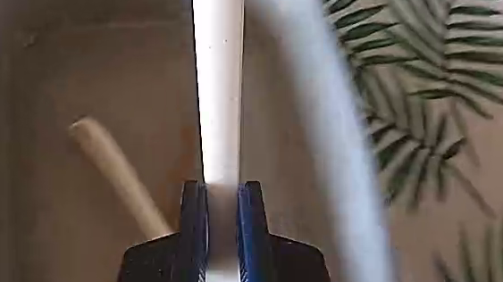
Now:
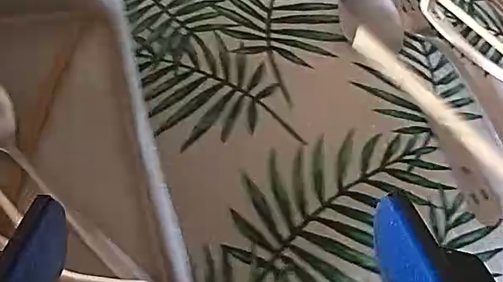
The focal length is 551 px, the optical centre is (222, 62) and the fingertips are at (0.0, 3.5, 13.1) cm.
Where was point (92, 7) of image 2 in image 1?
[257, 22]
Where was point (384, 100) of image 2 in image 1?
out of view
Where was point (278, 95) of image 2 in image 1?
[464, 155]
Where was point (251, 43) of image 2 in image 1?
[431, 84]
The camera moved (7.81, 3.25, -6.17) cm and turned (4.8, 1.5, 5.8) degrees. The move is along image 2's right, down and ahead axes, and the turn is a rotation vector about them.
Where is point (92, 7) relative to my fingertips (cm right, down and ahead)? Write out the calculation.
Same point in image 1: (257, 22)
Lens distortion: small
Corrected for the turn = (257, 22) rotated by (-4.8, -1.5, -5.8) degrees = (241, 66)
Disparity in x = 241 - 92 = 149 px
Pixels from centre = 241 - 222 = 19 px
Depth = (focal length × move right - pixels from centre × move ahead) / disparity = (551 × 7.81 - 19 × (-6.17)) / 149 = (4303.31 - (-117.23)) / 149 = 4420.54 / 149 = 29.7 cm
Right of the camera ≈ -7.2 cm
Down from the camera ≈ -3.0 cm
From the fingertips = (right, down, depth) - fingertips = (-7.2, -3.0, 29.7) - (0.0, 3.5, 13.1) = (-7.2, -6.5, 16.6) cm
Between the fingers? no
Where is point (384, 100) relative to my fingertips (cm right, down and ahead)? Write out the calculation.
Same point in image 1: out of view, so can't triangulate
Depth ≈ 29.5 cm
Right of the camera ≈ 9.0 cm
Down from the camera ≈ 2.1 cm
From the fingertips = (right, down, depth) - fingertips = (9.0, 2.1, 29.5) - (0.0, 3.5, 13.1) = (9.0, -1.4, 16.4) cm
Between the fingers? no
